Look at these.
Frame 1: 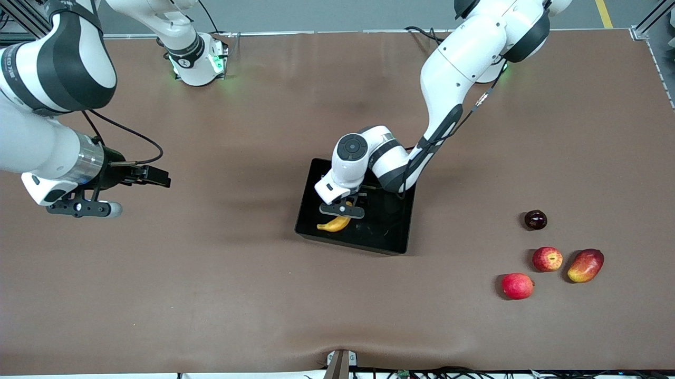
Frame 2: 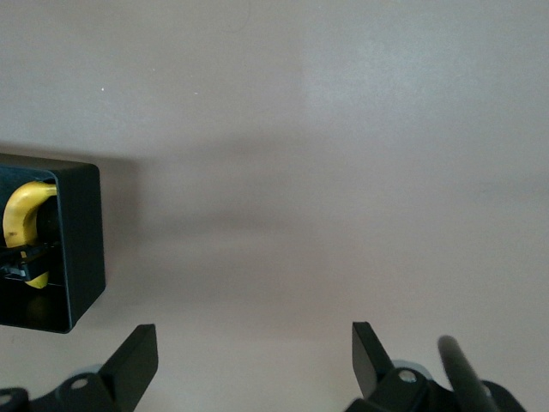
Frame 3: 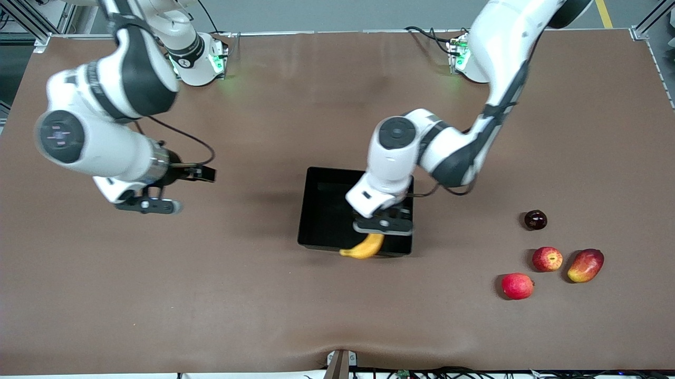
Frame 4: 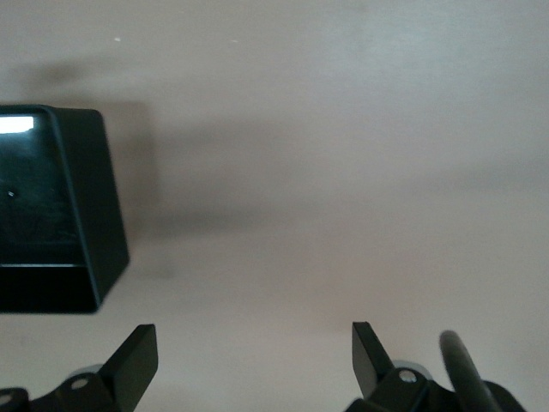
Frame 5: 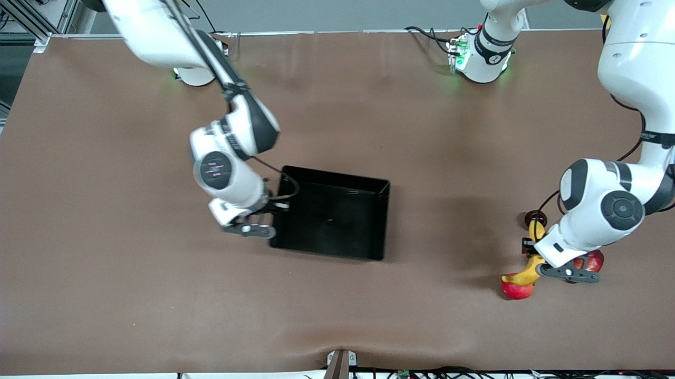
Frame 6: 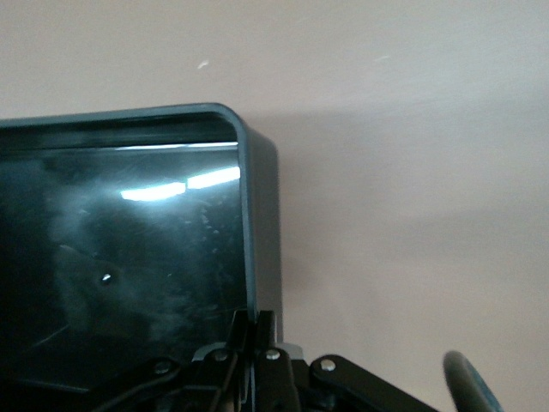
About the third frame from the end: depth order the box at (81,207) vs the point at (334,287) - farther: point at (334,287)
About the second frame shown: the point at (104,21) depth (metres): 0.454
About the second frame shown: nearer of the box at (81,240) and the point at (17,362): box at (81,240)
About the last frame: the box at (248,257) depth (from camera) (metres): 0.138
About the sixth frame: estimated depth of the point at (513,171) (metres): 0.263
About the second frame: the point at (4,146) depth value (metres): 0.519
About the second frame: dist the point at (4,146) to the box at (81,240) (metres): 0.208
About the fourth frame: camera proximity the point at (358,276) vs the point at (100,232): point at (100,232)
